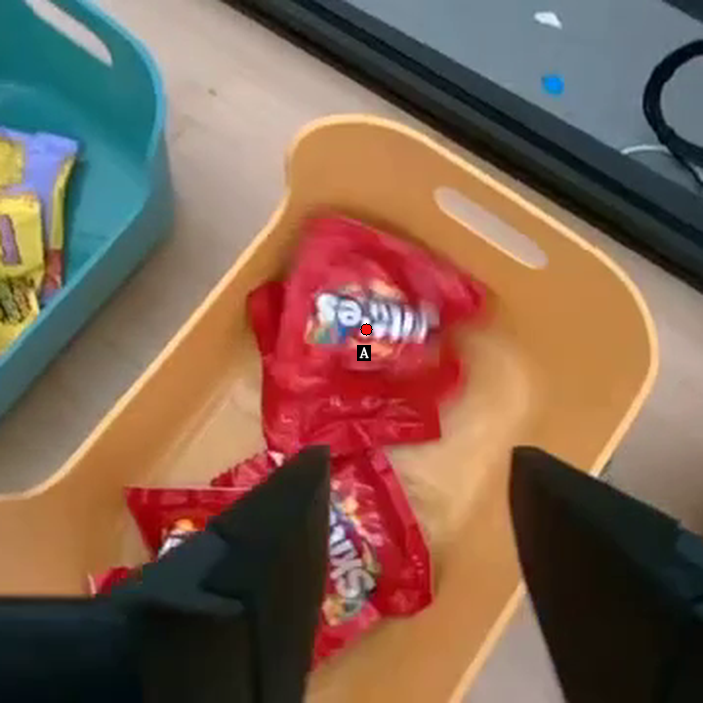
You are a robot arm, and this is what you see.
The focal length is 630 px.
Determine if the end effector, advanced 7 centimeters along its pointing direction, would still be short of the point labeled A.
Yep
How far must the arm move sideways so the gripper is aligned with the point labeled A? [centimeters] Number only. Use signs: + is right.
-0.8
